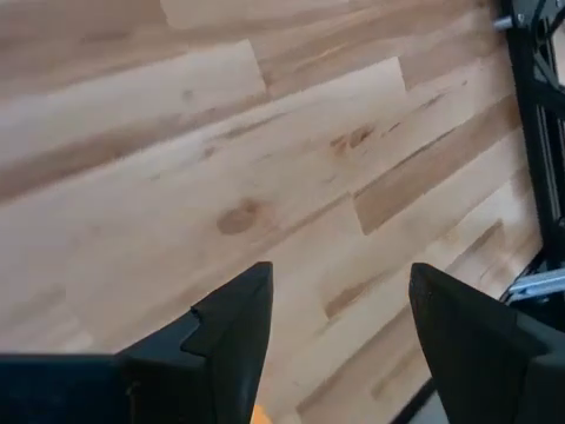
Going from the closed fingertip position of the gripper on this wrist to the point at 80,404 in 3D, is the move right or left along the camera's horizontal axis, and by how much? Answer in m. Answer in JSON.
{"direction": "left", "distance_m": 0.038}

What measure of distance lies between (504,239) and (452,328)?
17.54 inches

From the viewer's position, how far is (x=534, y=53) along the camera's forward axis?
424mm

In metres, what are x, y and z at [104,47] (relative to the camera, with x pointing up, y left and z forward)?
(0.090, 0.097, 0.216)

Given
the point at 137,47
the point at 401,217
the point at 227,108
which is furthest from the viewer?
the point at 401,217

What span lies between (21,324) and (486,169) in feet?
1.459

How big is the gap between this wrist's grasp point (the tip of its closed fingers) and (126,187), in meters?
0.163

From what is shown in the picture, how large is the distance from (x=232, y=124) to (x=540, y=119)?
41.2 centimetres

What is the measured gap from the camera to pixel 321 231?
302mm

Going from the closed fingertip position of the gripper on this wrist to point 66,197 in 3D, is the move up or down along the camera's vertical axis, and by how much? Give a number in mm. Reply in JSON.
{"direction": "up", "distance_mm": 28}

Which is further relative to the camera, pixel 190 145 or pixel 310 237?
pixel 310 237

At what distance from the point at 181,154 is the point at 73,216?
6.9 centimetres

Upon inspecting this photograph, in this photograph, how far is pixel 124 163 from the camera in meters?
0.225

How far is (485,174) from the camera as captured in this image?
424 mm

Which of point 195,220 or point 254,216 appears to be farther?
point 254,216

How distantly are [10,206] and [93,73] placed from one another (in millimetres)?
81

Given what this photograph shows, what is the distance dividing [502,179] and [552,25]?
18.9 cm

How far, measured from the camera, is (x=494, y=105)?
0.428 meters

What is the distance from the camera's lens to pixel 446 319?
8.2 centimetres

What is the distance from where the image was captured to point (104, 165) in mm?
220

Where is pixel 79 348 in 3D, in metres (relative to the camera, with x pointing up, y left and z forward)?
(-0.075, 0.111, 0.217)

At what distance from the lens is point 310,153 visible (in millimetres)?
292

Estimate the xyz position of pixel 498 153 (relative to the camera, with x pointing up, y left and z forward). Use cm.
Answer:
(7.0, -25.9, 43.6)

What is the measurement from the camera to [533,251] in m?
0.498

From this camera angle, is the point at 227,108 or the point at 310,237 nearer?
the point at 227,108

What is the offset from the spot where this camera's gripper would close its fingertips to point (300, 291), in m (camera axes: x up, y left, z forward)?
(-0.041, 0.005, 0.185)

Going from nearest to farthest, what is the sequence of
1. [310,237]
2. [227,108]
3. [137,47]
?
1. [137,47]
2. [227,108]
3. [310,237]
